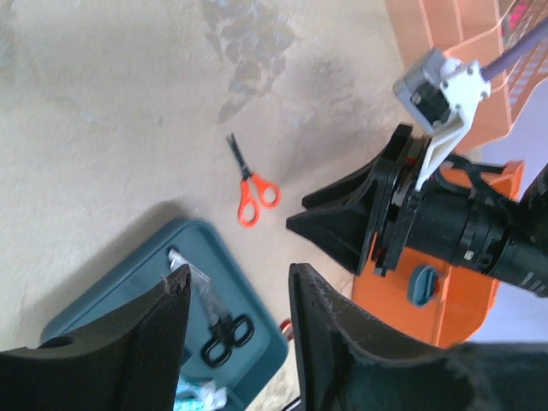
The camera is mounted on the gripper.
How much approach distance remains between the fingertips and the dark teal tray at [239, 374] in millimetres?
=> 55 mm
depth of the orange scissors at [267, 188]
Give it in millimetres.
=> 367 mm
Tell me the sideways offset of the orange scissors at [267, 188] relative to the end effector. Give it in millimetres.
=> Right 9 mm
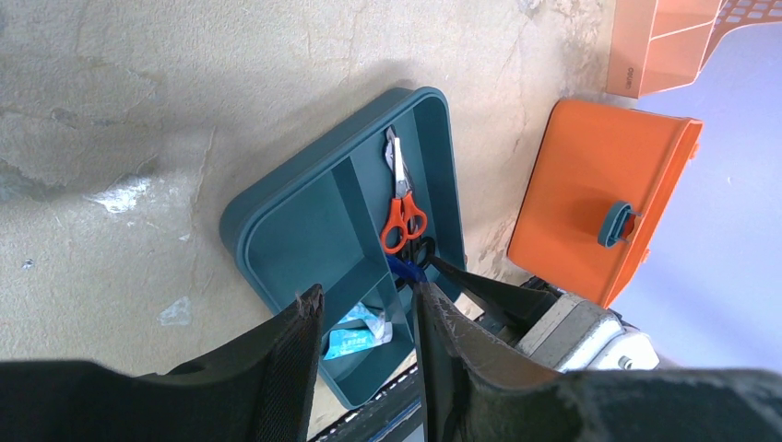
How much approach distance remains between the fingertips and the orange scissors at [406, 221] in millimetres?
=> 120 mm
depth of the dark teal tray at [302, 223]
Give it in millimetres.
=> 233 mm
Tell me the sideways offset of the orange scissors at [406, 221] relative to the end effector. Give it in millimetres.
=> Right 15 mm
